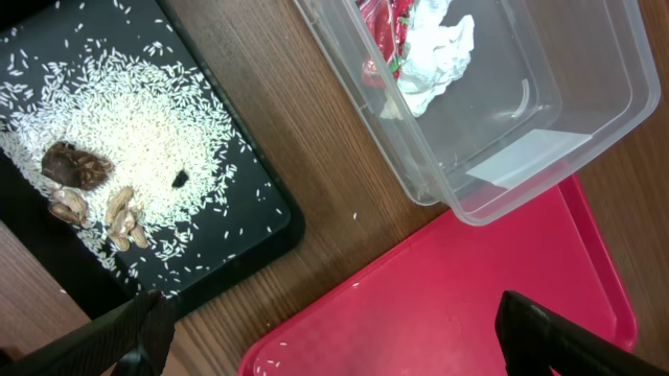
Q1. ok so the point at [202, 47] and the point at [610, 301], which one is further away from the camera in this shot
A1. point at [610, 301]

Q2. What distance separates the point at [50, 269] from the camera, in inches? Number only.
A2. 11.2

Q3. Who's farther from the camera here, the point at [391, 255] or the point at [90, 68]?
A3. point at [391, 255]

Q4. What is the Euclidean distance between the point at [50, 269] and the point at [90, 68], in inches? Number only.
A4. 6.8

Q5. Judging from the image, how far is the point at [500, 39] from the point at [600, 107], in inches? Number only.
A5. 4.3

